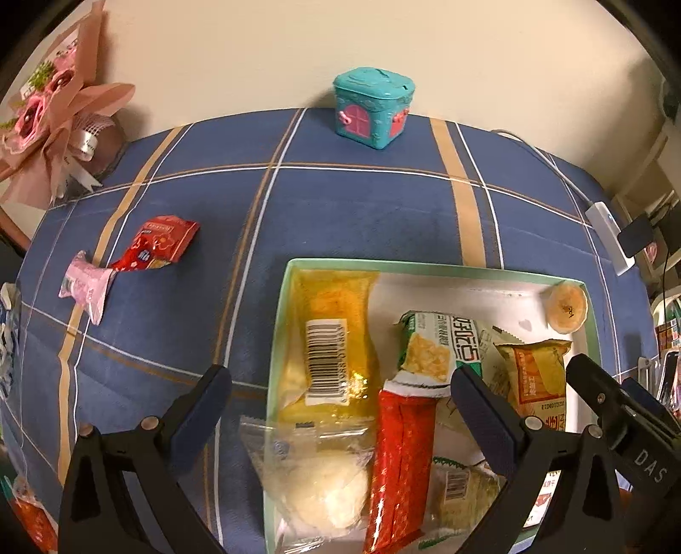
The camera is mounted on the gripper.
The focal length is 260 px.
[INFO] the yellow packet at pixel (x=332, y=333) / the green-rimmed white box at pixel (x=426, y=266) distance: 9.0 centimeters.
[INFO] the white bun at pixel (x=315, y=477) / the green-and-white biscuit packet at pixel (x=439, y=345) distance: 10.8 centimeters.
[INFO] the teal toy house at pixel (x=373, y=109) / the long red packet at pixel (x=404, y=448) distance: 30.4 centimeters.
[INFO] the point at (x=173, y=124) / the orange chip bag at pixel (x=536, y=375) distance: 59.1 centimeters.
